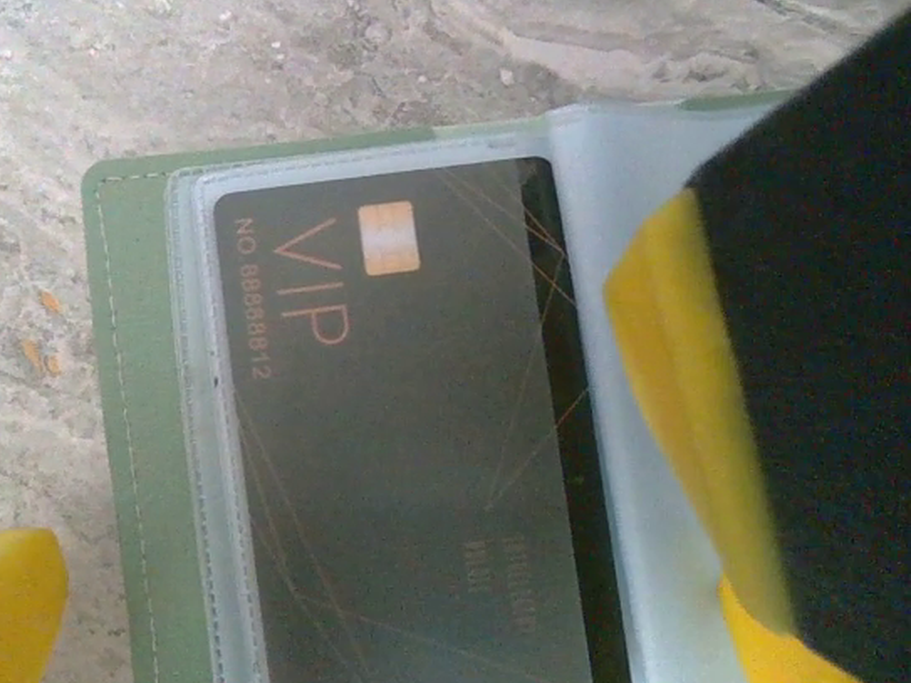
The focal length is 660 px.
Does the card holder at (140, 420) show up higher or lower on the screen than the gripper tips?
higher
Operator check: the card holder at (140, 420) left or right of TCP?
left
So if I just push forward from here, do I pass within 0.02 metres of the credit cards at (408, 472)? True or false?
true
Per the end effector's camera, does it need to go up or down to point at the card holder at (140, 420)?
up
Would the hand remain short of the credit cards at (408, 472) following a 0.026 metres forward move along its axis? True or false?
false
